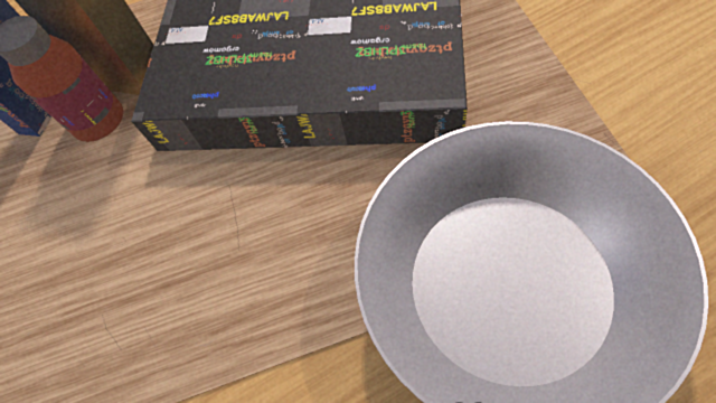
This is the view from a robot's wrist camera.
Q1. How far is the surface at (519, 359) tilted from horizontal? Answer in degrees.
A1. about 0 degrees

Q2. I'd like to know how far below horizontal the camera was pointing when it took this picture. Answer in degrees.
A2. about 62 degrees

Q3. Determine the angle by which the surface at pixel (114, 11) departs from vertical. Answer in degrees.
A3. about 0 degrees

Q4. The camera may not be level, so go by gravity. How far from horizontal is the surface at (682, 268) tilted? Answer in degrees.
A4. about 66 degrees

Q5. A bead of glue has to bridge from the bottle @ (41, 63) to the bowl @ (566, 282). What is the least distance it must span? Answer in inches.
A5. about 8.7 inches

